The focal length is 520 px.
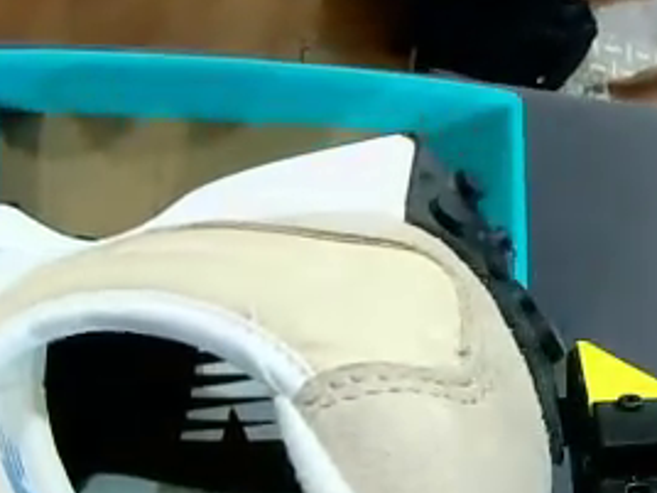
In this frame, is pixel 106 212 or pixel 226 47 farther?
pixel 226 47

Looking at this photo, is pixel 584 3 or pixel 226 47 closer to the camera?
pixel 584 3

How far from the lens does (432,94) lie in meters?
0.279

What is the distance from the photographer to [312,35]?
1.093 meters

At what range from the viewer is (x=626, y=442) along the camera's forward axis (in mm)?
70

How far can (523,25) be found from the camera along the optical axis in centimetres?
82.8

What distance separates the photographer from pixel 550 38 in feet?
2.679

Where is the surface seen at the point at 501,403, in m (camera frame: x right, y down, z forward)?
(0.026, 0.026, 0.078)

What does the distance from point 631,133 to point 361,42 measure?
0.777 meters

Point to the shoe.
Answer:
(207, 366)

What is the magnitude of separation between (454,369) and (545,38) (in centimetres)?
91.8

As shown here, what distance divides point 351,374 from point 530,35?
0.924 metres

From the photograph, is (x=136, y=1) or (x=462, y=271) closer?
(x=462, y=271)

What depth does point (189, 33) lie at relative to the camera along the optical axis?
1052 mm

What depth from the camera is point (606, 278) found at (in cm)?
45.7

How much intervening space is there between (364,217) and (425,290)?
0.079 ft

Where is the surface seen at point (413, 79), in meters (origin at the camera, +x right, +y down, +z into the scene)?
(0.042, -0.087, 0.259)

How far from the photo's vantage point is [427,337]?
7.9 centimetres
